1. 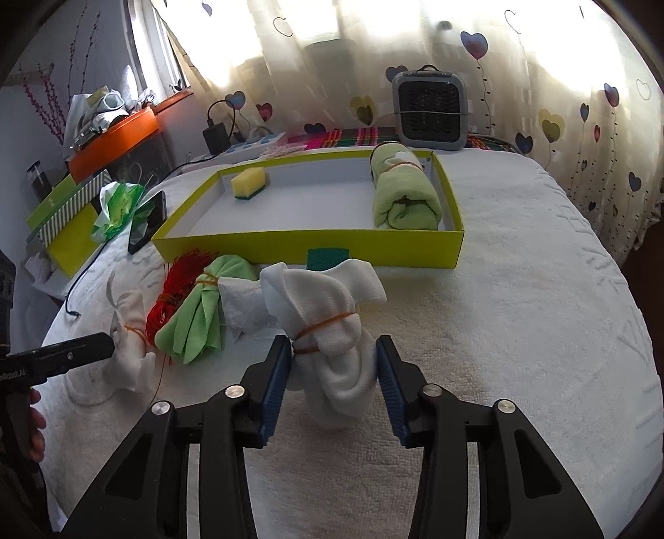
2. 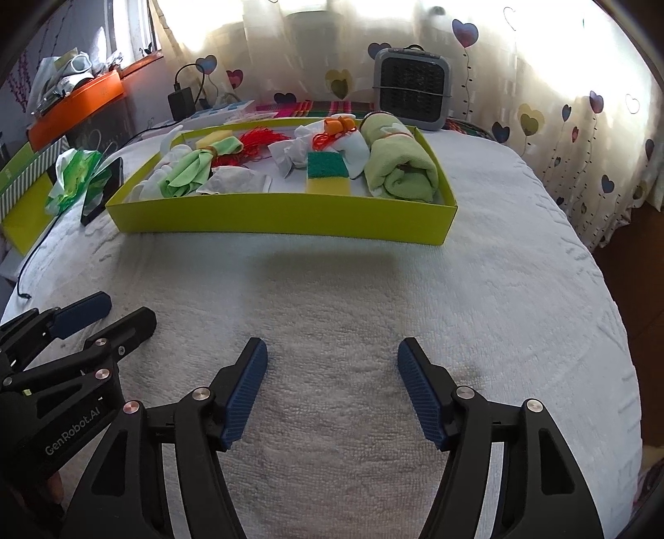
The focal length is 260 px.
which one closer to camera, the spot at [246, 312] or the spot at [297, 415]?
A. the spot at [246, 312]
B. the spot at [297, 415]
B
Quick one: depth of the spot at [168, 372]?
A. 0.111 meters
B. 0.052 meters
A
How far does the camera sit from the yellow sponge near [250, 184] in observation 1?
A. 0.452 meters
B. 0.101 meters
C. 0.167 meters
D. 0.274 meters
D
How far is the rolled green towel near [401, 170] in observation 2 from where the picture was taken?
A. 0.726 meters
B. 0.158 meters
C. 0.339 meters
B
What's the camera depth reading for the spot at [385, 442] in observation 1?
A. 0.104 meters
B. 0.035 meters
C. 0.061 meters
A
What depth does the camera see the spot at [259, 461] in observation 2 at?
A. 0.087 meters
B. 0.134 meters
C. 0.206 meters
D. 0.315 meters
A
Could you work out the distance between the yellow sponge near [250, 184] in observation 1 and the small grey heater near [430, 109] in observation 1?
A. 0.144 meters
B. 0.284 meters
B
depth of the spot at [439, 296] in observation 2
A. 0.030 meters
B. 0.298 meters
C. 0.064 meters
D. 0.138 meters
D
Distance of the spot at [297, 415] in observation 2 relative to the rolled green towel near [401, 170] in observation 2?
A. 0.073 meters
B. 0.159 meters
B
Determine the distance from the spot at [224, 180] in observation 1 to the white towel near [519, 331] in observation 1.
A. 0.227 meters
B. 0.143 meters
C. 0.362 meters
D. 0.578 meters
C
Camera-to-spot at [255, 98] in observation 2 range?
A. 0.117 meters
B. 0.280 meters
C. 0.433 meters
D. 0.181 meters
C
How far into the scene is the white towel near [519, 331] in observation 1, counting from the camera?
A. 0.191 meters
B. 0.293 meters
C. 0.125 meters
C
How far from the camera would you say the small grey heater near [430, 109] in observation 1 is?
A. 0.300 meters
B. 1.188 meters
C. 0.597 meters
A
